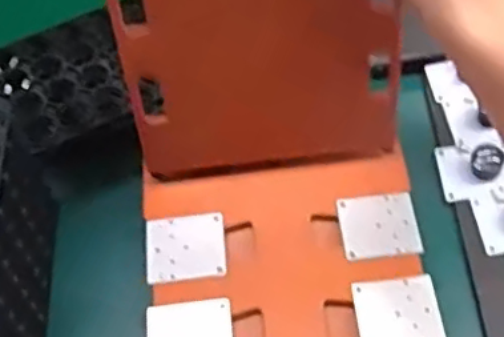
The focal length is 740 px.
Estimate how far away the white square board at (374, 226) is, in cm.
46.4
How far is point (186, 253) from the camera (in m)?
0.453
